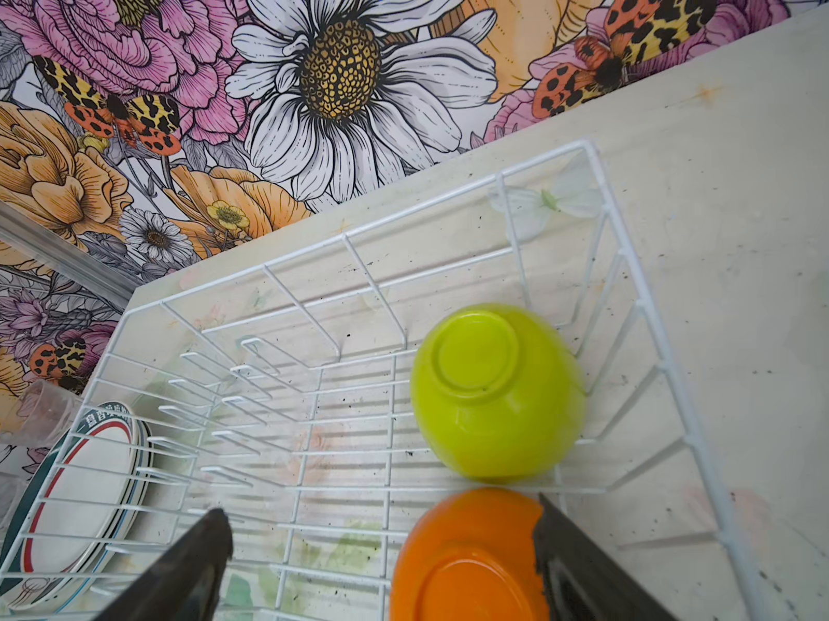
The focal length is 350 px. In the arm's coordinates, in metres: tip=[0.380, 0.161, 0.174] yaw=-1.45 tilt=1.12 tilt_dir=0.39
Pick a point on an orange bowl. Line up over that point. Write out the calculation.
Orange bowl: at (465, 570)
Going straight down, the gripper lands at: (468, 547)
Gap right in the image ≈ -0.002 m
Gap up in the image ≈ -0.009 m
Image right, in the arm's axes = (cos(yaw), sin(yaw)) = (cos(-1.45), sin(-1.45)) = (0.121, -0.993)
Image up, in the arm's axes = (-sin(yaw), cos(yaw)) = (0.993, 0.121)
Move = gap right * image right + gap up * image up = -0.002 * (0.121, -0.993) + (-0.009) * (0.993, 0.121) = (-0.009, 0.001) m
Target = tip + move = (0.380, 0.161) + (-0.009, 0.001) = (0.371, 0.162) m
Length of the move = sqrt((-0.009)^2 + 0.001^2) = 0.009 m
Lined up to begin with (within 0.02 m)? 0.009 < 0.02, so yes
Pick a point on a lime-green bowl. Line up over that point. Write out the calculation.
Lime-green bowl: at (496, 376)
Going straight down, the gripper lands at: (468, 547)
Gap right in the image ≈ 0.027 m
Gap up in the image ≈ 0.072 m
Image right, in the arm's axes = (cos(yaw), sin(yaw)) = (cos(-1.45), sin(-1.45)) = (0.121, -0.993)
Image up, in the arm's axes = (-sin(yaw), cos(yaw)) = (0.993, 0.121)
Move = gap right * image right + gap up * image up = 0.027 * (0.121, -0.993) + 0.072 * (0.993, 0.121) = (0.075, -0.018) m
Target = tip + move = (0.380, 0.161) + (0.075, -0.018) = (0.455, 0.143) m
Length of the move = sqrt(0.075^2 + (-0.018)^2) = 0.077 m
Lined up to begin with (within 0.02 m)? 0.077 >= 0.02, so no
